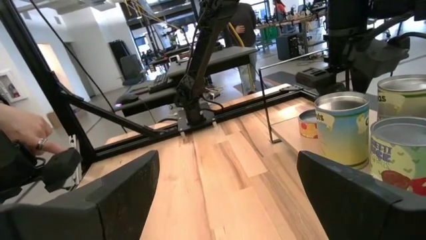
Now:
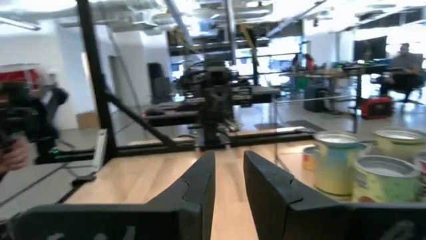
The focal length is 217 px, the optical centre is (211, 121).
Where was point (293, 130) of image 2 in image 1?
[278, 90]
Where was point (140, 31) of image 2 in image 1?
[90, 7]
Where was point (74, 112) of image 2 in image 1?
[43, 112]
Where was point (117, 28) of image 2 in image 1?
[62, 8]
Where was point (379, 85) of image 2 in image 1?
hidden
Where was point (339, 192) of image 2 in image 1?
[350, 162]
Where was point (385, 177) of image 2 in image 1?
[415, 148]
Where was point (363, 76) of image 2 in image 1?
hidden
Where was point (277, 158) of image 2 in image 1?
[271, 128]
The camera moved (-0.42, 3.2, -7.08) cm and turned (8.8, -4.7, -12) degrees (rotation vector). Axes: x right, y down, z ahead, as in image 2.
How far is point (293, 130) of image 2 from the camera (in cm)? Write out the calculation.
Same point in image 1: (278, 90)
Lens distortion: small
Corrected for the turn = (278, 90) rotated by (-8.8, 4.7, 12) degrees = (299, 140)
Disparity in y = 140 - 130 = 10 px
Pixels from centre = 140 - 121 = 19 px
Depth = (focal length × move down - pixels from centre × move ahead) / disparity = (217 × 3.2 - 19 × (-7.08)) / 10 = (694.4 - (-134.52)) / 10 = 828.92 / 10 = 82.9 cm
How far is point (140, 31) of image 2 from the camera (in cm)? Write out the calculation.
Same point in image 1: (90, 7)
Lens distortion: small
Corrected for the turn = (90, 7) rotated by (-8.8, 4.7, 12) degrees = (140, 32)
Disparity in y = 32 - 31 = 1 px, too small to triangulate
Depth ≈ 453.6 cm
